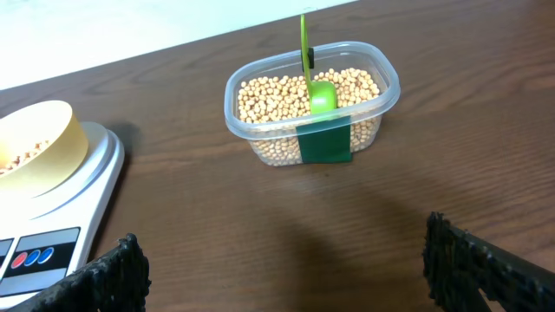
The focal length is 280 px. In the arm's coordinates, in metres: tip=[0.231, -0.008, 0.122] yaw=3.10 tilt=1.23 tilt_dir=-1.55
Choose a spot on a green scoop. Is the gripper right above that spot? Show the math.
Green scoop: at (320, 87)
Spot straight below the gripper: below the picture
Gap right in the picture ≈ 0.034 m
Gap up in the picture ≈ 0.201 m
Picture right, in the arm's axes = (cos(yaw), sin(yaw)) = (cos(3.10), sin(3.10)) = (-0.999, 0.042)
Picture up, in the arm's axes = (-sin(yaw), cos(yaw)) = (-0.042, -0.999)
Move = gap right * picture right + gap up * picture up = 0.034 * (-0.999, 0.042) + 0.201 * (-0.042, -0.999) = (-0.042, -0.199) m
Target = tip + move = (0.231, -0.008) + (-0.042, -0.199) = (0.189, -0.207) m
Distance to move = sqrt((-0.042)^2 + (-0.199)^2) = 0.203 m
Lined up (within 0.02 m)? 0.203 >= 0.02, so no
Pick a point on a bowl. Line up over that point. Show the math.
Bowl: at (35, 142)
Spot straight below the gripper: below the picture
Gap right in the picture ≈ -0.311 m
Gap up in the picture ≈ 0.208 m
Picture right, in the arm's axes = (cos(yaw), sin(yaw)) = (cos(3.10), sin(3.10)) = (-0.999, 0.042)
Picture up, in the arm's axes = (-sin(yaw), cos(yaw)) = (-0.042, -0.999)
Move = gap right * picture right + gap up * picture up = -0.311 * (-0.999, 0.042) + 0.208 * (-0.042, -0.999) = (0.302, -0.221) m
Target = tip + move = (0.231, -0.008) + (0.302, -0.221) = (0.533, -0.229) m
Distance to move = sqrt(0.302^2 + (-0.221)^2) = 0.374 m
Lined up before moving (within 0.02 m)? 0.374 >= 0.02, so no
